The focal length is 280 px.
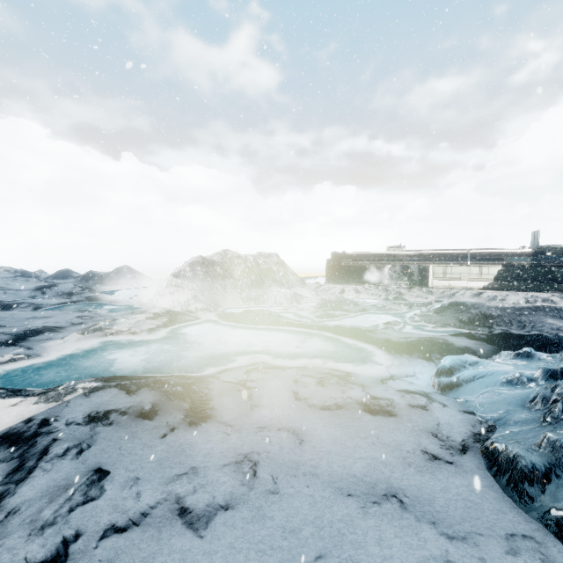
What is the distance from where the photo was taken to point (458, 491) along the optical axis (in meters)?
5.61

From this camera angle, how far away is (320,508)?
16.9 ft

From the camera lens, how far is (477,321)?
18.7 metres

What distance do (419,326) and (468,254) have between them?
20283 millimetres

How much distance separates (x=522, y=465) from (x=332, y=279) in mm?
37115

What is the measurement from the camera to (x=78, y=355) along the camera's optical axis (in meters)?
14.7

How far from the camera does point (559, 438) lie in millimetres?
5301

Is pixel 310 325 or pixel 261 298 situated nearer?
pixel 310 325

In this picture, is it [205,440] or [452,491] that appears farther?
[205,440]

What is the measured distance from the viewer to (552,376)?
7.88 metres

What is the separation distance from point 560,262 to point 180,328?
37.3m

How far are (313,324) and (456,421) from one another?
12.3 meters

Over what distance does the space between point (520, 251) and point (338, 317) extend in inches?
1048

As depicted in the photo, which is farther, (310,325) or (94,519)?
(310,325)

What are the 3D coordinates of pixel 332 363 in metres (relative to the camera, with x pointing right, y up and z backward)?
(2.38, -3.80, -13.01)

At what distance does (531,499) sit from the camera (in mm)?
5094

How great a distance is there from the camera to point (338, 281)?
1642 inches

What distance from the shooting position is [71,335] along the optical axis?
56.9 feet

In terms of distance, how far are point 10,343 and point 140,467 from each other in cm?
1458

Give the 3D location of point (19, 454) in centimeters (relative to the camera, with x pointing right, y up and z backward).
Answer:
(-585, -386, -629)

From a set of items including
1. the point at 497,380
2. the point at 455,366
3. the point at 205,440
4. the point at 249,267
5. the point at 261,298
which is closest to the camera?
the point at 205,440

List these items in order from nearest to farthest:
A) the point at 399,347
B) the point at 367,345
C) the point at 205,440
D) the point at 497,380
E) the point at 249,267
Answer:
the point at 205,440 → the point at 497,380 → the point at 399,347 → the point at 367,345 → the point at 249,267

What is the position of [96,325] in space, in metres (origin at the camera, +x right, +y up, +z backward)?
(-12.80, -3.01, -19.45)
